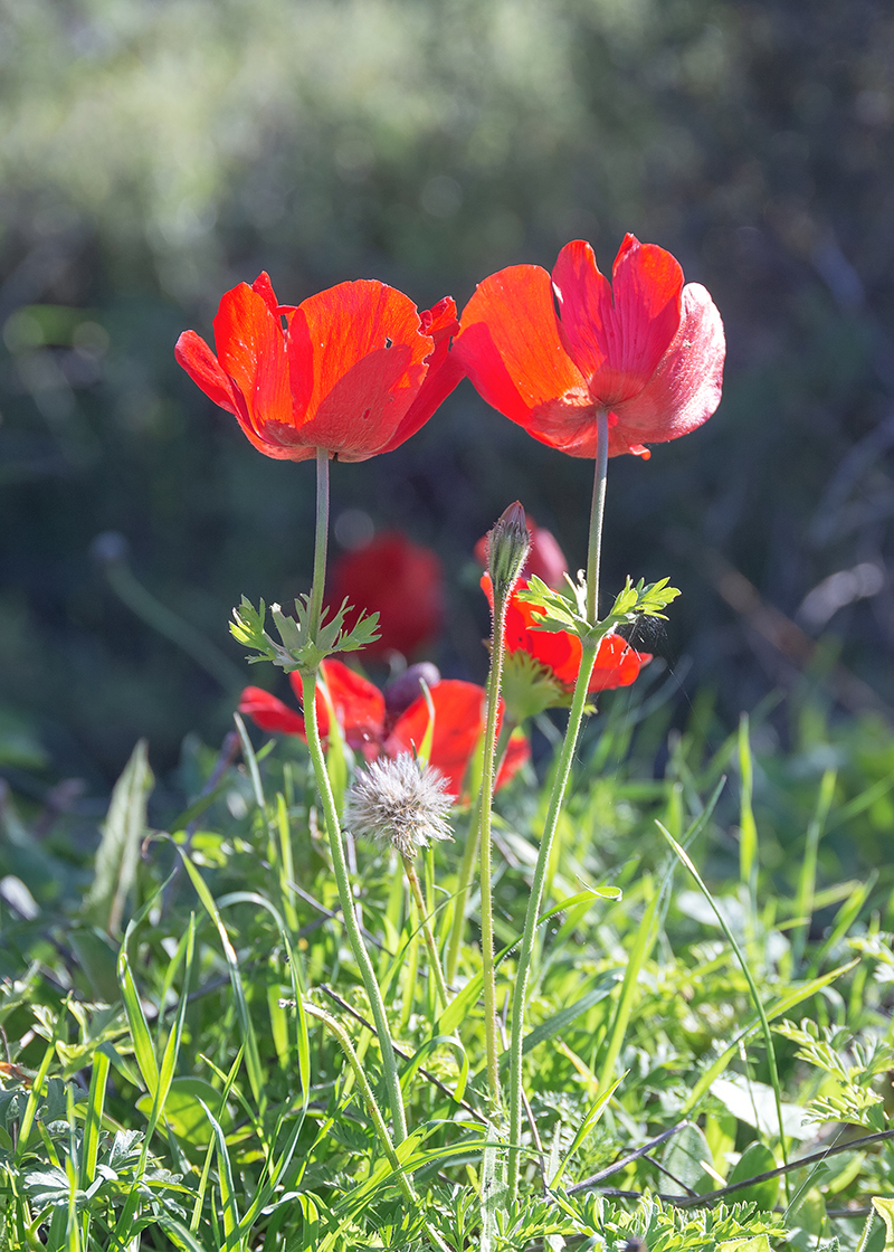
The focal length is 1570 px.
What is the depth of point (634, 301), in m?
0.272
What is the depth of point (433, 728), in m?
0.355
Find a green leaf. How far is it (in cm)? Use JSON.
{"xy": [122, 844], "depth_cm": 38.6}
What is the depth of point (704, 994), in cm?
37.2
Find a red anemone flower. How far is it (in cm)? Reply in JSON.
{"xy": [374, 728], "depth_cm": 36.3}
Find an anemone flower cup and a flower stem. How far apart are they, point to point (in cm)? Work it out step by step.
Anemone flower cup: at (325, 367), depth ≈ 26.9 cm
Flower stem: at (552, 806), depth ≈ 26.7 cm
Gap in the image plane ≈ 8.4 cm
Depth gap = 26.9 - 26.7 = 0.2 cm
Straight-line distance = √(gap in the image plane² + depth gap²) = √(8.4² + 0.2²) = 8.4 cm
